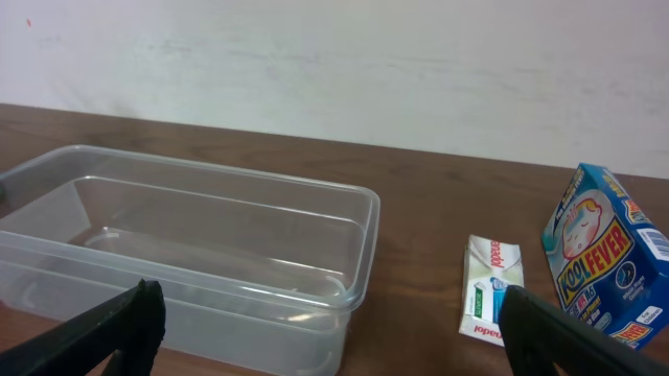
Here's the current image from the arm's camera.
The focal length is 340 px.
Along where the gripper points, the separation between its tips and the container at pixel (252,240) is 9 inches.
The container at pixel (252,240) lies to the gripper's left.
